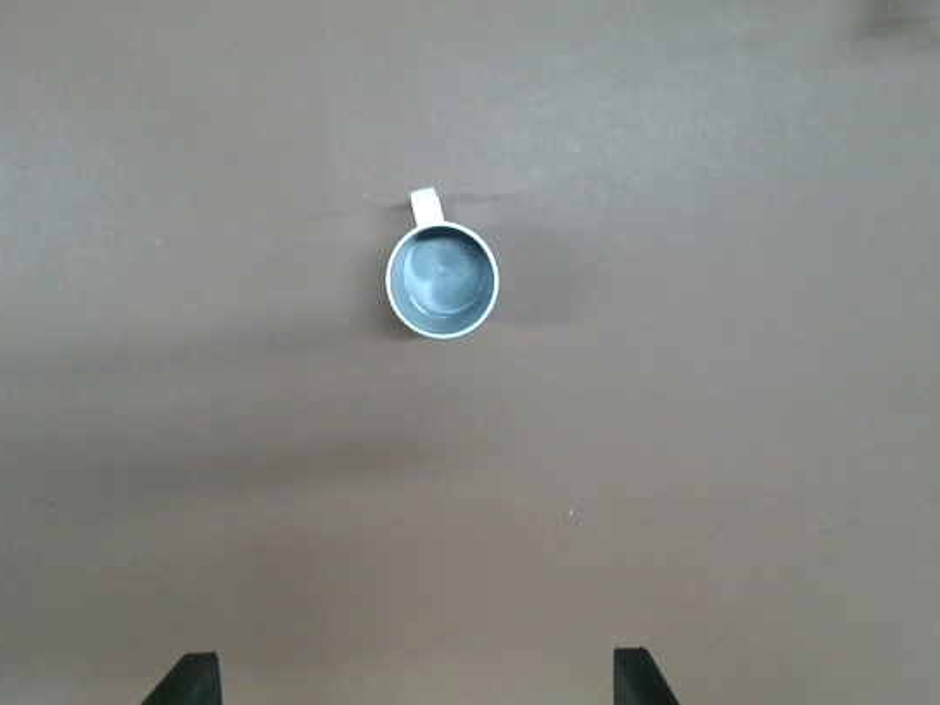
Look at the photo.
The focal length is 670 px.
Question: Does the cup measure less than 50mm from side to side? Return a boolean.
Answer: false

